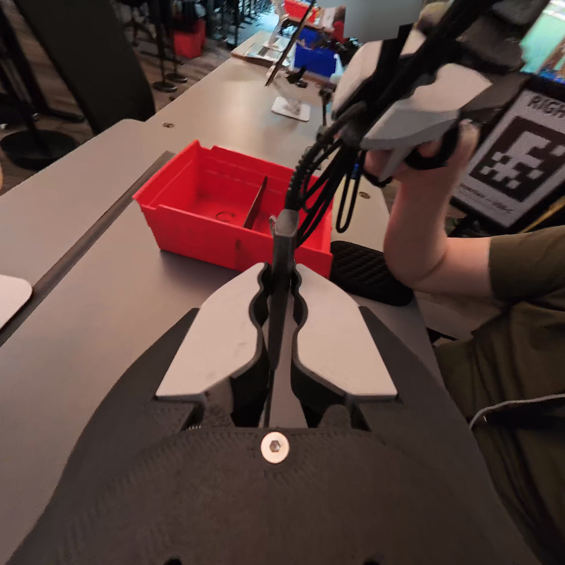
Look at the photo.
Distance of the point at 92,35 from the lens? The point at 92,35 sits about 692 millimeters away.
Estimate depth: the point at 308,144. Roughly 897 millimeters.
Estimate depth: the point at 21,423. I'd estimate 232 millimeters.
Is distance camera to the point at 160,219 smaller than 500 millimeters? yes
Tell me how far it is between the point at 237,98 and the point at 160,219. I'd say 1005 millimeters.
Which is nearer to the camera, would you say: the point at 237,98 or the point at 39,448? It looks like the point at 39,448 is nearer.
